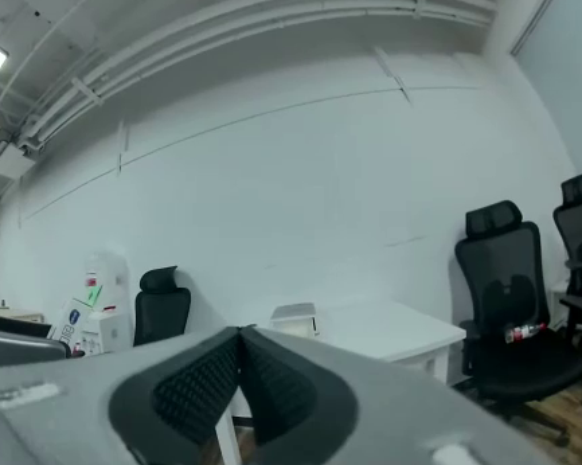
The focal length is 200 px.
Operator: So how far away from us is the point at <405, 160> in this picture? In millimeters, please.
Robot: Approximately 1268 mm.
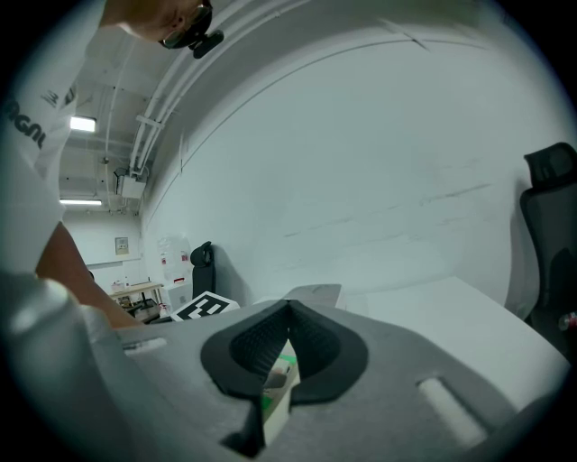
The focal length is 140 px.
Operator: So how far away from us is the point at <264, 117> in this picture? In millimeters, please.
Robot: Approximately 723 mm.
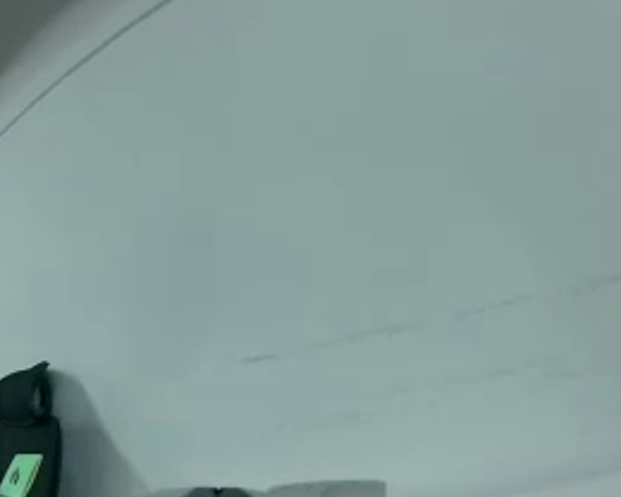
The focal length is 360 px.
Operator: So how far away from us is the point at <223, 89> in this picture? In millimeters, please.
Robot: Approximately 845 mm.
